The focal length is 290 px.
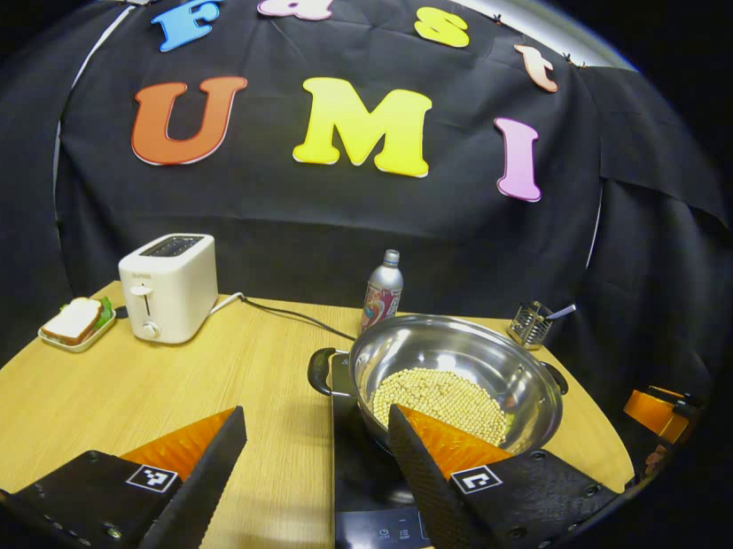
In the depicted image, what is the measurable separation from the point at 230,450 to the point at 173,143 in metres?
0.760

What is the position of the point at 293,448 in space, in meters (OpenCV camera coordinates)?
(-0.076, 0.224, 0.257)

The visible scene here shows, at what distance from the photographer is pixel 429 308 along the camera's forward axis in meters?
0.806

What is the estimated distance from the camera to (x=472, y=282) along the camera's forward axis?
31.53 inches

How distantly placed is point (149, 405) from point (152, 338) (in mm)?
148

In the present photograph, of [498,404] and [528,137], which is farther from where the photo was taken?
[528,137]

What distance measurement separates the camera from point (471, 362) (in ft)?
1.230

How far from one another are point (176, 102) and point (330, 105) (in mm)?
406

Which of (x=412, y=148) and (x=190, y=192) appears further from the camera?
(x=412, y=148)

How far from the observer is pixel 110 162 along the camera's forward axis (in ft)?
1.528

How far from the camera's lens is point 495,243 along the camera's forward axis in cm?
77.4

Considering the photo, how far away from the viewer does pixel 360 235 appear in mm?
714

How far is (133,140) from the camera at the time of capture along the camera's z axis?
1.543 ft

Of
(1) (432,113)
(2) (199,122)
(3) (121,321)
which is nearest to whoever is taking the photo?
(3) (121,321)

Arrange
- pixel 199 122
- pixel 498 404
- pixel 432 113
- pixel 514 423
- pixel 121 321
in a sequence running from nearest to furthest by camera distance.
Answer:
pixel 514 423, pixel 498 404, pixel 121 321, pixel 199 122, pixel 432 113

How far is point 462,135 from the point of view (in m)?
0.660

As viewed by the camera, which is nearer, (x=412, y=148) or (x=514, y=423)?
(x=514, y=423)

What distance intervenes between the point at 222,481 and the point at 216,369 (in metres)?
0.331

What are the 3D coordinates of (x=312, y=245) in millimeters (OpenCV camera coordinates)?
(-134, -83, 699)

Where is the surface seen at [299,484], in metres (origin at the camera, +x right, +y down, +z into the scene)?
(-0.059, 0.245, 0.208)

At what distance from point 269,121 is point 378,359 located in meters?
0.648

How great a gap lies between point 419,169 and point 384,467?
28.05 inches

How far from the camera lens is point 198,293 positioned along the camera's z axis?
17.46 inches
